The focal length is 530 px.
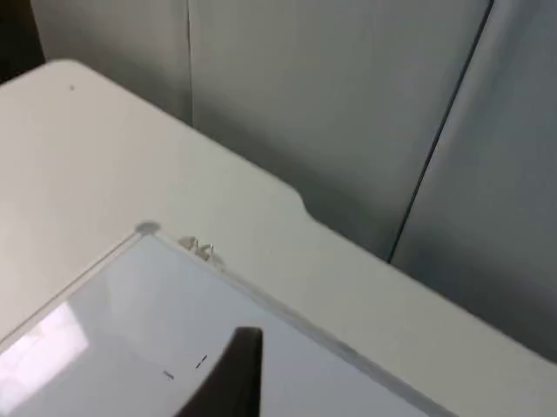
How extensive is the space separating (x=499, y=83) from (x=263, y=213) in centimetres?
32.7

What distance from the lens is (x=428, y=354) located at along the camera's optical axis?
597mm

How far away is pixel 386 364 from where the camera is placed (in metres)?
0.58

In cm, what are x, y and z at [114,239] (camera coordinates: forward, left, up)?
(65.3, 20.0, -1.9)

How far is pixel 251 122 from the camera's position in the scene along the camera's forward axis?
31.23 inches

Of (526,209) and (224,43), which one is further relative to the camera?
(224,43)

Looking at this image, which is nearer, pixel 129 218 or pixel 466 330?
pixel 466 330

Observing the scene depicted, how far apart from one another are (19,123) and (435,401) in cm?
67.0

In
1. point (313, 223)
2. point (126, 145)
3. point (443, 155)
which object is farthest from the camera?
point (126, 145)

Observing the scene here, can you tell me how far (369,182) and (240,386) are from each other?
0.64 metres

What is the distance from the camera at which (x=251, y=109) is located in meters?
0.78

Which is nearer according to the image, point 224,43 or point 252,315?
point 252,315

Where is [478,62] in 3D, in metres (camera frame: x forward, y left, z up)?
(0.528, -0.197, 0.159)

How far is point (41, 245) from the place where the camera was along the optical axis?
63.5 cm

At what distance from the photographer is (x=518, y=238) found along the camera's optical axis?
0.61 m

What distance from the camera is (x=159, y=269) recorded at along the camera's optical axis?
62.7 centimetres

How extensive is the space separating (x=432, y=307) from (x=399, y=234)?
124 millimetres

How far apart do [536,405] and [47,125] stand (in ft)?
2.40

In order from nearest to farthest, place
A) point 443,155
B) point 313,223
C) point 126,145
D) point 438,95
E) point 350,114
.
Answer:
point 438,95 < point 443,155 < point 350,114 < point 313,223 < point 126,145

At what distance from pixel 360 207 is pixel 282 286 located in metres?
0.18

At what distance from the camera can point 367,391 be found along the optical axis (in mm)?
552

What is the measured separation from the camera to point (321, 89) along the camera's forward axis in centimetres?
67.2

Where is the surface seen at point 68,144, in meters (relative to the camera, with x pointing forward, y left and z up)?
(0.761, 0.298, 0.113)
